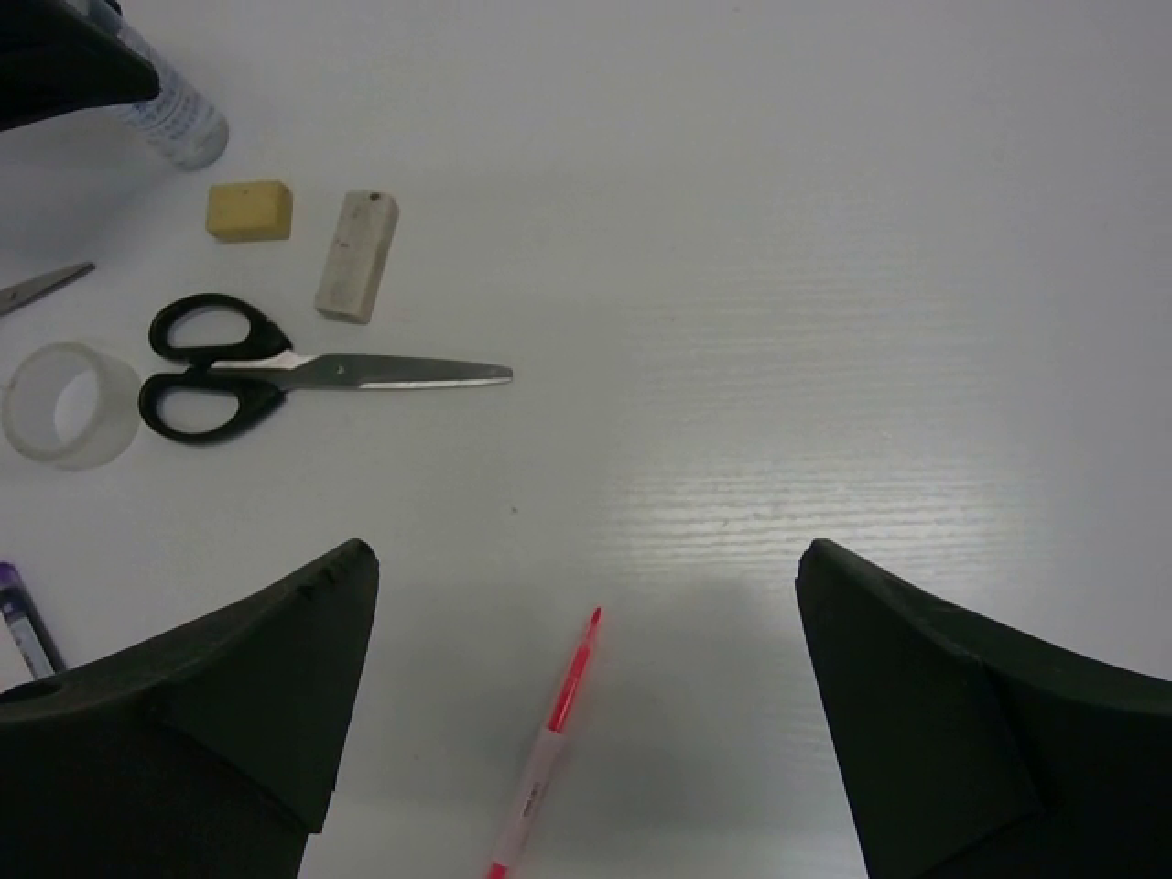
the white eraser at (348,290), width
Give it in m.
Probably around 0.022 m.
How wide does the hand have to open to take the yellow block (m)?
It's about 0.025 m across.
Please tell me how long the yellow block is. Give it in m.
Around 0.035 m long.
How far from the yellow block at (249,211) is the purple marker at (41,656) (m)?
They're about 0.198 m apart.
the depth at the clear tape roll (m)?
0.311 m, roughly.
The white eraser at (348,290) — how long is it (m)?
It's about 0.055 m long.
